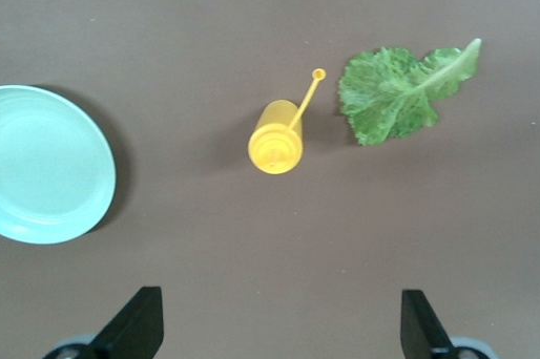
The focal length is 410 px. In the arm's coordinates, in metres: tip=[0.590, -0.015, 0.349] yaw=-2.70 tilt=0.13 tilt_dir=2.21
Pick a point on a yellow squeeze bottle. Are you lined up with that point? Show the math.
Yellow squeeze bottle: at (275, 141)
Going straight down, the gripper lands at: (291, 163)
Offset right in the picture ≈ -0.014 m
Offset up in the picture ≈ 0.020 m
Picture right, in the arm's axes = (cos(yaw), sin(yaw)) = (cos(-2.70), sin(-2.70)) = (-0.904, -0.427)
Picture up, in the arm's axes = (-sin(yaw), cos(yaw)) = (0.427, -0.904)
Move = offset right × picture right + offset up × picture up = -0.014 × (-0.904, -0.427) + 0.020 × (0.427, -0.904) = (0.021, -0.012) m
New position = tip + move = (0.590, -0.015) + (0.021, -0.012) = (0.611, -0.027) m
Length of the move = √(0.021² + (-0.012)²) = 0.024 m
Lined up (within 0.02 m)? 0.024 ≥ 0.02, so no
